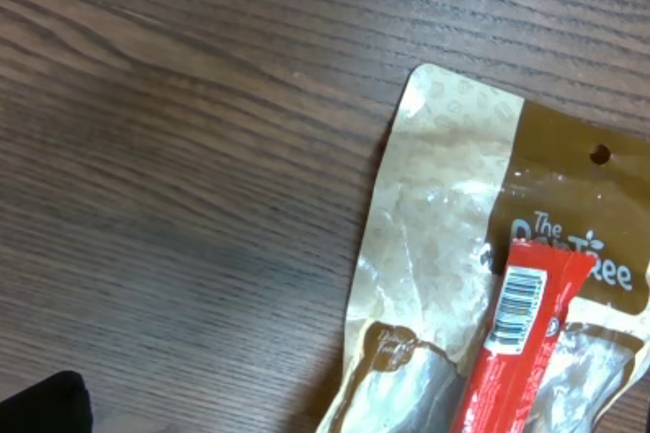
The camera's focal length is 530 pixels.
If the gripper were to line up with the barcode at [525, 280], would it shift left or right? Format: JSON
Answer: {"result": "right"}
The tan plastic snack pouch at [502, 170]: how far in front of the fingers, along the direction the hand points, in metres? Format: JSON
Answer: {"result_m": 0.115}
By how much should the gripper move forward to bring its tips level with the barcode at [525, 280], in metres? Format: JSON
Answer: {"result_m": 0.089}
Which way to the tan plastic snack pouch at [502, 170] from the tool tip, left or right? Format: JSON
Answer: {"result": "right"}
